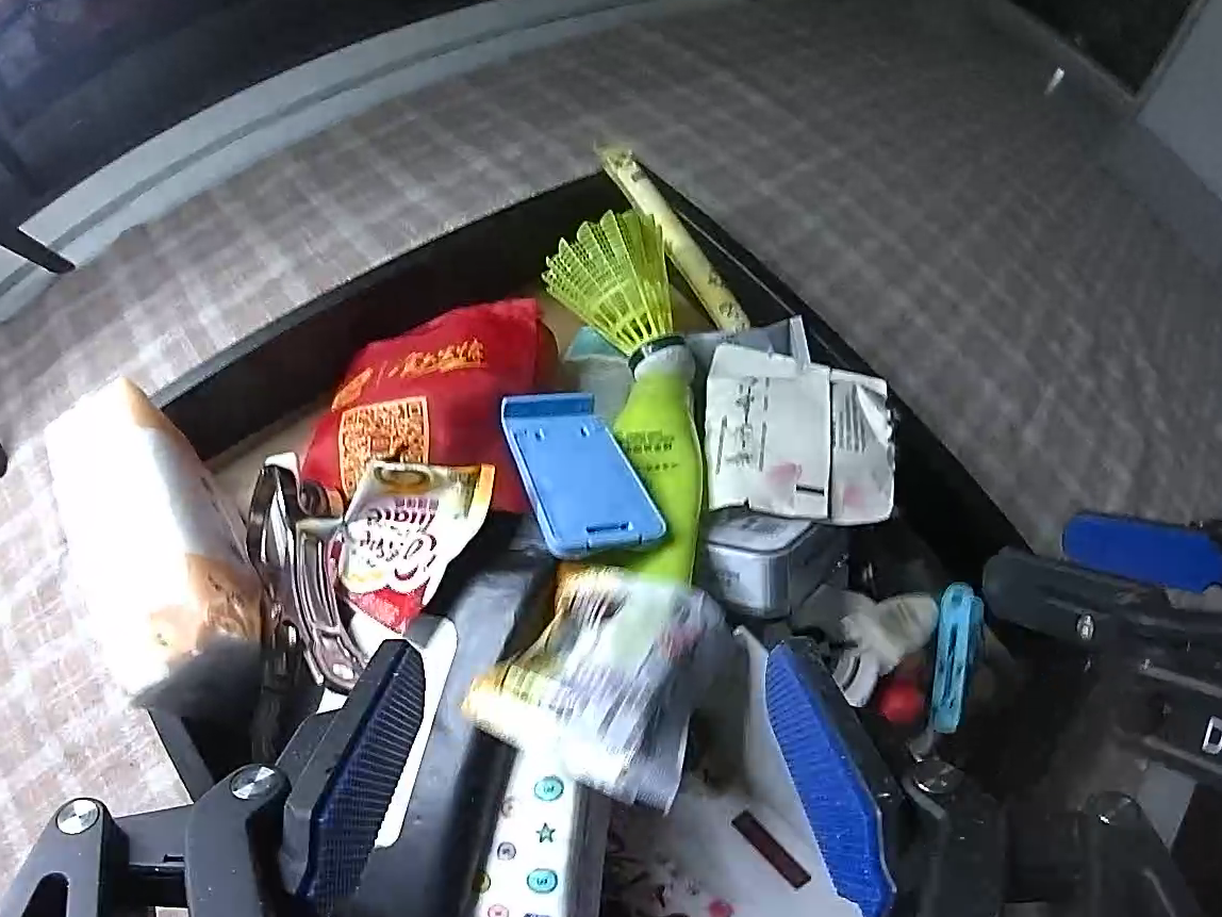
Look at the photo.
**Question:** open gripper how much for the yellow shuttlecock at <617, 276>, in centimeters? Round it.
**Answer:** 5 centimeters, roughly.

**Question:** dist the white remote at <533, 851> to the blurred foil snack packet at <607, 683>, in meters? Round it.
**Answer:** Around 0.04 meters.

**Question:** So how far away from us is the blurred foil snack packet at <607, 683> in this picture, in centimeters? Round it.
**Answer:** Around 14 centimeters.

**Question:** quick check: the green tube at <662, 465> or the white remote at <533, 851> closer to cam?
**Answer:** I'd say the white remote.

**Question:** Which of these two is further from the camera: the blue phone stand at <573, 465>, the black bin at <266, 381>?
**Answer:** That's the black bin.

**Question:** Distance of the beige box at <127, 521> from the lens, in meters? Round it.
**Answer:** It's 0.15 meters away.

